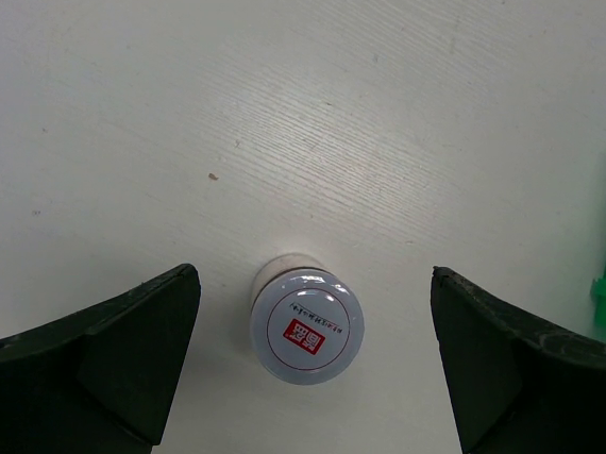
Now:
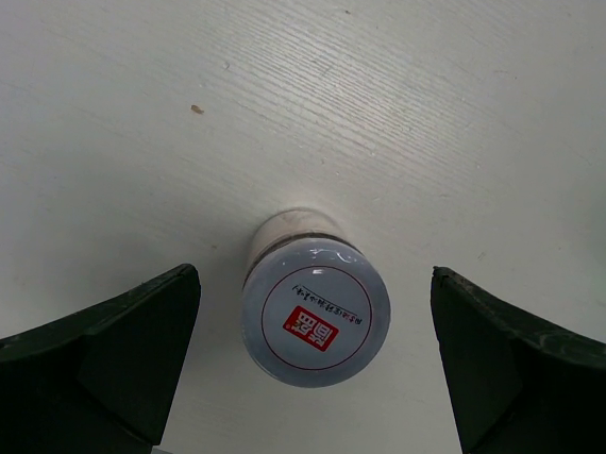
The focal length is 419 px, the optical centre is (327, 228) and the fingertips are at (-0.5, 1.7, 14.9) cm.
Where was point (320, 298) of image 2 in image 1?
[310, 312]
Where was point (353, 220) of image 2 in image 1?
[336, 262]
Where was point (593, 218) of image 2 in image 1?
[533, 259]
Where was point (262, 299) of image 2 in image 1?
[267, 314]
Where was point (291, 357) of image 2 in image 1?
[290, 359]
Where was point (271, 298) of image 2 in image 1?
[274, 313]
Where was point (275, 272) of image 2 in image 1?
[277, 293]
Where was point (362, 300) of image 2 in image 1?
[342, 314]
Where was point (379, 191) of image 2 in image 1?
[356, 239]
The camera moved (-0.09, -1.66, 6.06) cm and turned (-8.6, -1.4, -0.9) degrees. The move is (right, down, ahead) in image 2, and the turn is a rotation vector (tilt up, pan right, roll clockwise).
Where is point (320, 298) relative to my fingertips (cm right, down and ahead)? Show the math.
Match in image 1: (310, 312)
Lens distortion: small
Corrected for the turn = (310, 312) rotated by (8.6, 1.4, 0.9) degrees = (320, 248)
Shift in y = 248 − 298 = -50 px
Pixels from centre = 248 − 228 = 20 px
Depth = (focal length × move down − pixels from centre × move ahead) / shift = (419 × (-1.66) − 20 × 6.06) / (-50) = (-695.54 − 121.2) / (-50) = -816.74 / (-50) = 16.3 cm
Right of the camera = (x − centre x) × depth / focal length = (320 − 327) × 16.3 / 419 = -0.3 cm
Down from the camera = (y − centre y) × depth / focal length = (298 − 228) × 16.3 / 419 = 2.7 cm
Offset = (right, down, depth) − fingertips = (-0.3, 2.7, 16.3) − (-0.5, 1.7, 14.9) = (0.2, 1.0, 1.4) cm
Between the fingers? maybe
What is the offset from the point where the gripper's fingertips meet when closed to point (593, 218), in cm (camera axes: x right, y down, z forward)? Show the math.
Match in image 1: (533, 259)
Lens distortion: small
Corrected for the turn = (533, 259) rotated by (8.6, 1.4, 0.9) degrees = (546, 199)
Shift in x = 546 − 593 = -47 px
Pixels from centre = 546 − 327 = 219 px
Depth = (focal length × move right − pixels from centre × move ahead) / shift = (419 × (-0.09) − 219 × 6.06) / (-47) = (-37.71 − 1327.14) / (-47) = -1364.85 / (-47) = 29.0 cm
Right of the camera ≈ 18.6 cm
Down from the camera ≈ -0.7 cm
Offset = (right, down, depth) − fingertips = (18.6, -0.7, 29.0) − (-0.5, 1.7, 14.9) = (19.1, -2.4, 14.1) cm
Between the fingers? no
